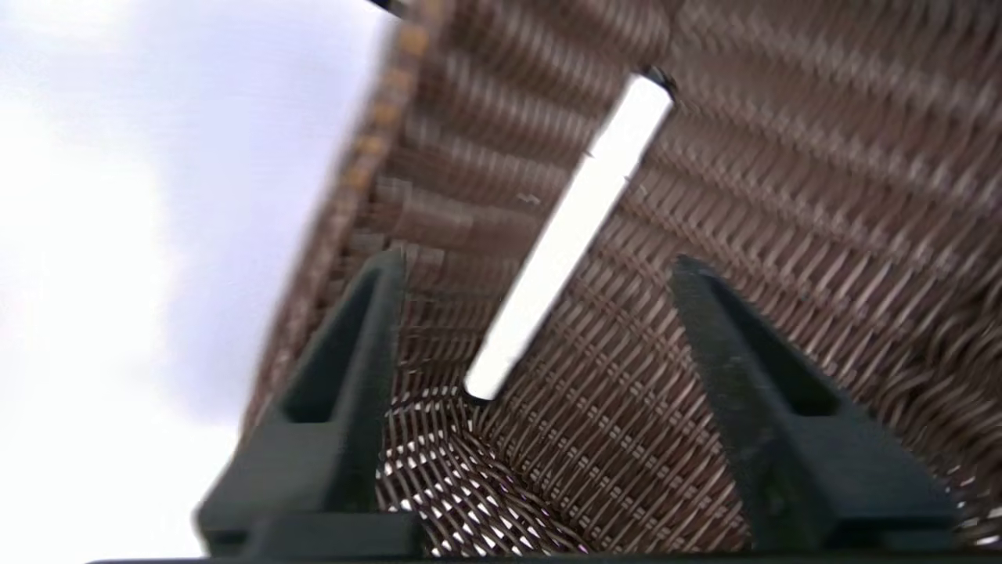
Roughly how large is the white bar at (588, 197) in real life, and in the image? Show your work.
True size ≈ 15.4 cm
Endpoints: (473, 397), (662, 72)
Size in the image = √((662 − 473)² + (397 − 72)²) = 376 px
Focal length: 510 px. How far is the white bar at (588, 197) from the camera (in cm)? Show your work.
Distance from the camera = focal length × true size / size in the image = 510 × 15.4 / 376 = 20.9 cm
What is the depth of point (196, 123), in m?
0.12
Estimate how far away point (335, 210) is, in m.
0.15
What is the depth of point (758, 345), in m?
0.10
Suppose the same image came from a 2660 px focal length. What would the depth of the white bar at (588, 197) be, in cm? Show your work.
Distance from the camera = focal length × true size / size in the image = 2660 × 15.4 / 376 = 108.9 cm
